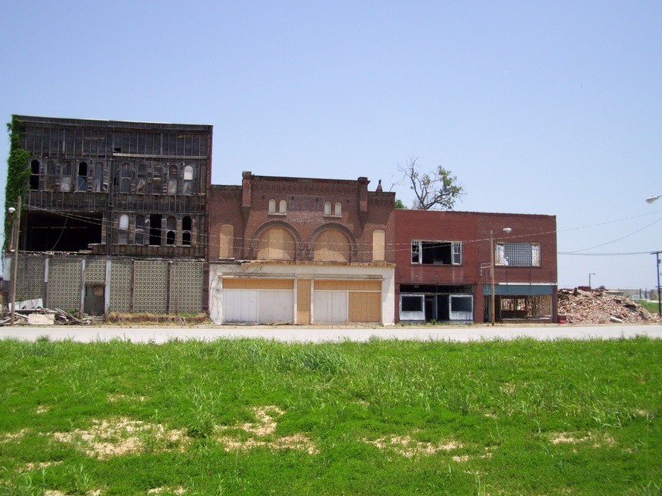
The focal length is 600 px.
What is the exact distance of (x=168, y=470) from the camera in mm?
9057

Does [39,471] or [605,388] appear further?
[605,388]

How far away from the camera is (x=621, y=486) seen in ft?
28.2

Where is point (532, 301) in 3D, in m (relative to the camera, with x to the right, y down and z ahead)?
(16.74, 4.47, 50.18)

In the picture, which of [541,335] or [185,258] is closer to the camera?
[541,335]

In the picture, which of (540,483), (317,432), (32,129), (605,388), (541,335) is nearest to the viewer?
(540,483)

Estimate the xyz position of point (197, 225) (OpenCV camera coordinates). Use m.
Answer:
(-9.64, -1.59, 43.19)

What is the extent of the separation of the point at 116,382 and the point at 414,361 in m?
7.83

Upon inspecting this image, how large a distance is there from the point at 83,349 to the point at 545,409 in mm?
13493

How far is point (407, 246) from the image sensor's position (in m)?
45.6

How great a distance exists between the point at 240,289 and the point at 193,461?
111 ft

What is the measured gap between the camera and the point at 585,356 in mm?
18350

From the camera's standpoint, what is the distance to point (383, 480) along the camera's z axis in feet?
28.9

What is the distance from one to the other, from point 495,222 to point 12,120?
119 feet

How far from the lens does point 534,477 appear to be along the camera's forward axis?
9.01m

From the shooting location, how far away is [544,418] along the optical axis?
1172 centimetres

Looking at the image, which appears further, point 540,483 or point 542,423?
point 542,423

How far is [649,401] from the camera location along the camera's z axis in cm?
1286

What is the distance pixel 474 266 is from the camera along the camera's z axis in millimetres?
46620

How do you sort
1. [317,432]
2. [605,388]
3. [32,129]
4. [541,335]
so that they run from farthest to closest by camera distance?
[32,129], [541,335], [605,388], [317,432]

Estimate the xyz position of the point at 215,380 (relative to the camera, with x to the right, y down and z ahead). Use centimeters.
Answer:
(-270, 310, 1398)

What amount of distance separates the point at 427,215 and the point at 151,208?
811 inches

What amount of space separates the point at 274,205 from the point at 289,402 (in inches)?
1277
